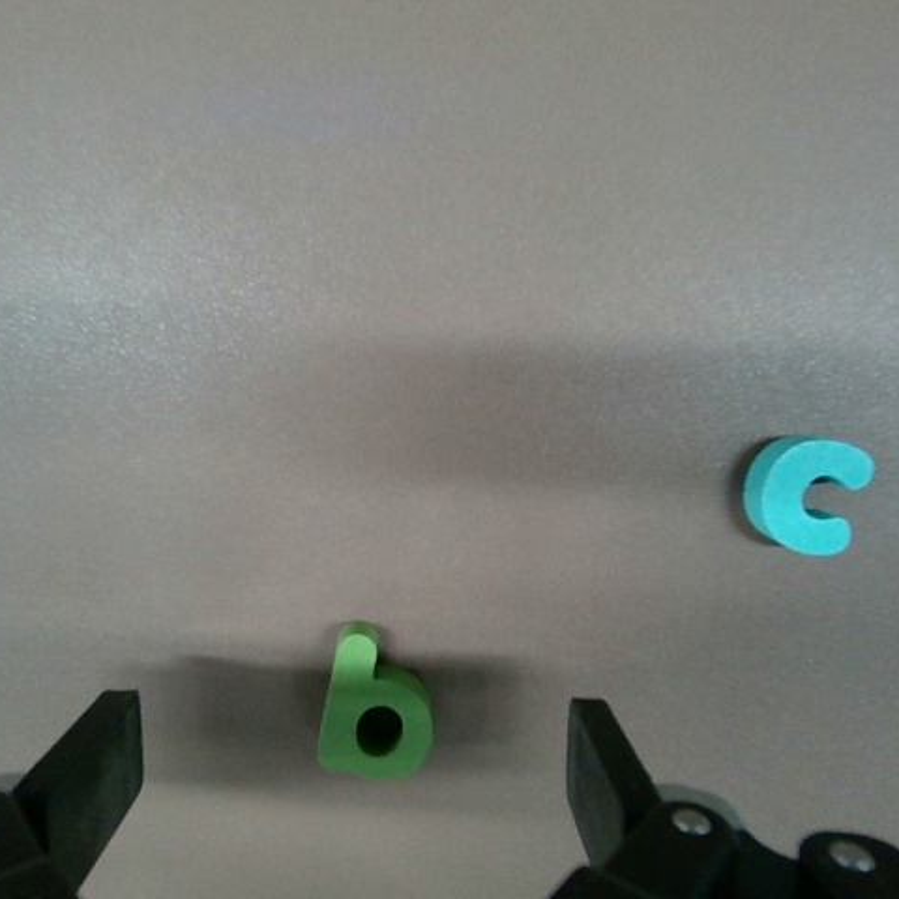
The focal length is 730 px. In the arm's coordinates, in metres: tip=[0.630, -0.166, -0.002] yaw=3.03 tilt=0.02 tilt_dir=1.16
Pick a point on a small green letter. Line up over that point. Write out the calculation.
Small green letter: at (377, 729)
Spot straight below the gripper: (355, 732)
Gap right in the picture ≈ 0.005 m
Gap up in the picture ≈ 0.000 m
Picture right, in the arm's axes = (cos(yaw), sin(yaw)) = (cos(3.03), sin(3.03)) = (-0.994, 0.111)
Picture up, in the arm's axes = (-sin(yaw), cos(yaw)) = (-0.111, -0.994)
Move = gap right × picture right + gap up × picture up = 0.005 × (-0.994, 0.111) + 0.000 × (-0.111, -0.994) = (-0.005, 0.001) m
Goal = tip + move = (0.630, -0.166) + (-0.005, 0.001) = (0.625, -0.165) m
Distance to move = √((-0.005)² + 0.001²) = 0.005 m
Lined up to begin with (within 0.02 m)? 0.005 < 0.02, so yes
